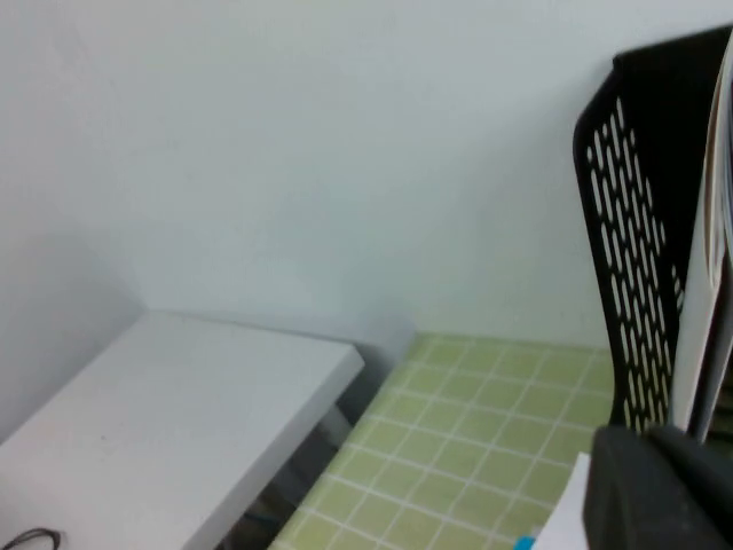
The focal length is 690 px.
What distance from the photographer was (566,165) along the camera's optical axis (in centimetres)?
54.5

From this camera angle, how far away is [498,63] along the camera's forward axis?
20.48 inches

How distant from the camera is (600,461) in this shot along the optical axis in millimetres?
108

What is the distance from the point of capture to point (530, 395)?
64.8cm

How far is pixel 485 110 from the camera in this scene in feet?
1.81

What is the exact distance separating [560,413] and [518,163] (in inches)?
8.86

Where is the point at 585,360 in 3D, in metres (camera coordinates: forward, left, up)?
(0.648, -0.213, -0.072)

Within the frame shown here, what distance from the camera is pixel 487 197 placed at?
612 millimetres

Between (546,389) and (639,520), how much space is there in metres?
0.58

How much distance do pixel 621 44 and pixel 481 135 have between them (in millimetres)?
134

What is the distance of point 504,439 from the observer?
0.63m

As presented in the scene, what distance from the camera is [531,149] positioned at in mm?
554

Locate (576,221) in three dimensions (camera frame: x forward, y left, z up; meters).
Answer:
(0.578, -0.183, 0.051)

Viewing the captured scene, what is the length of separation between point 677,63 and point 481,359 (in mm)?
361

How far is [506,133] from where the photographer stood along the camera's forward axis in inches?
21.90

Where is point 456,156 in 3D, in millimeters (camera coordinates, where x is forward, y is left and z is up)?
(598, -86, 109)

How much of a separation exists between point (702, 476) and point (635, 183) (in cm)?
42.1

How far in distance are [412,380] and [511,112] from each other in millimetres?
318
